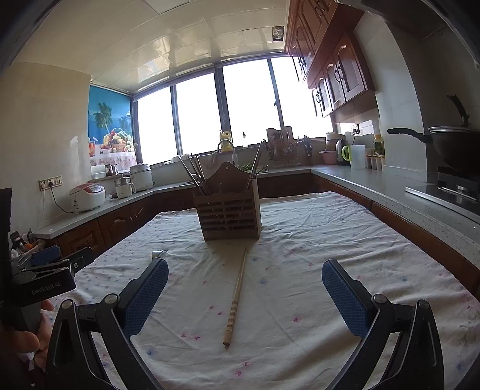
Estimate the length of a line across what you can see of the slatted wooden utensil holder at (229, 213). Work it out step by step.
Actual size ≈ 19.1 cm
Edges: (222, 163), (230, 238)
Size in pixels = √((230 - 222)² + (238 - 163)²) = 75 px
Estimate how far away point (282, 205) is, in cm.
66.5
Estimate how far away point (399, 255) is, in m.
0.227
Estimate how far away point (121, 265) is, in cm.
34.8
